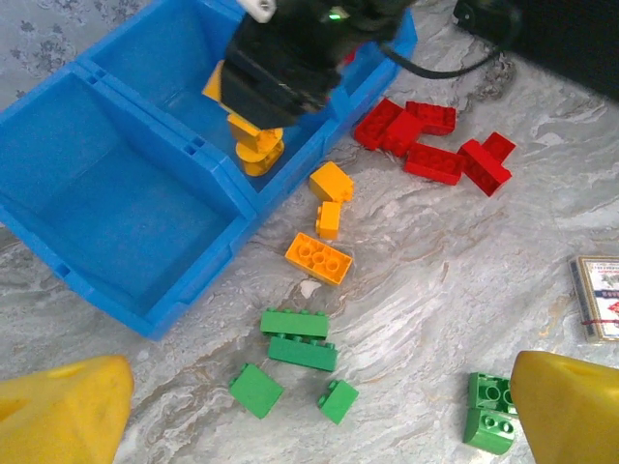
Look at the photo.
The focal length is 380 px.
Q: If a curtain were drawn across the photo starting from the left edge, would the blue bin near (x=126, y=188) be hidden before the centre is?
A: yes
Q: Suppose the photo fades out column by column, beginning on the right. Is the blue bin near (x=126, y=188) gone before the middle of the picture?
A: no
